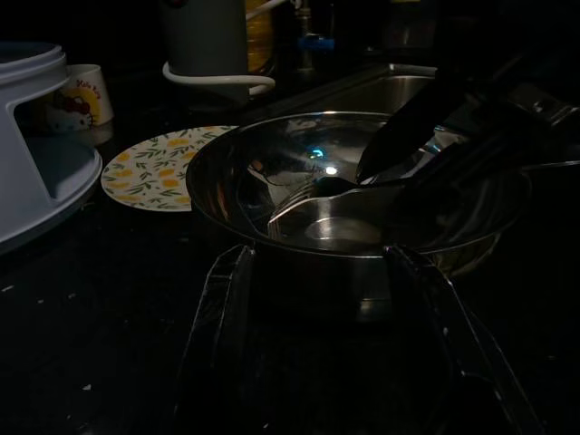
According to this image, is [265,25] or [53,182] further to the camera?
[265,25]

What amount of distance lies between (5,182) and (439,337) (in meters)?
0.29

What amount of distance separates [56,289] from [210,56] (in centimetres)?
36.5

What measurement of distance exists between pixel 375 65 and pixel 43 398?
32.48 inches

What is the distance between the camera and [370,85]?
0.78 meters

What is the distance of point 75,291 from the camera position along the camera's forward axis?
0.751 ft

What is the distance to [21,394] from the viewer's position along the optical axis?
6.71 inches

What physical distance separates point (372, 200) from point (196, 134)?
0.891ft

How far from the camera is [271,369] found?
17.7cm

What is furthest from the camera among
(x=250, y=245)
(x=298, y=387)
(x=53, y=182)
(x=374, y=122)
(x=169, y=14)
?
(x=169, y=14)

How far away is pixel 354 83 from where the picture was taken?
0.75m

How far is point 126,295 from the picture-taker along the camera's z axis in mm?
224

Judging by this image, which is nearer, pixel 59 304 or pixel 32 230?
pixel 59 304

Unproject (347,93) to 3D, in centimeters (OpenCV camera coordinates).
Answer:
(10.9, -23.4, 73.0)

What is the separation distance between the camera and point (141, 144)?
1.354 feet

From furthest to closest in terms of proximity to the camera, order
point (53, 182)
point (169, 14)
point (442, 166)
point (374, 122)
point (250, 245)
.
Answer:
point (169, 14)
point (53, 182)
point (374, 122)
point (442, 166)
point (250, 245)

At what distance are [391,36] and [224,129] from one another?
68.8cm

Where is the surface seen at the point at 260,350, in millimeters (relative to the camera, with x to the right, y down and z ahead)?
(-16, 71, 187)

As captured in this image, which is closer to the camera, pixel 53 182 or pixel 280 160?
pixel 280 160

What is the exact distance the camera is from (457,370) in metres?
0.06

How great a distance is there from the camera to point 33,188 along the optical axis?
10.43 inches

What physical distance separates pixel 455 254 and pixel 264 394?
0.10 metres

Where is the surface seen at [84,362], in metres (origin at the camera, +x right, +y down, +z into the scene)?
(-0.105, 0.077, 0.184)
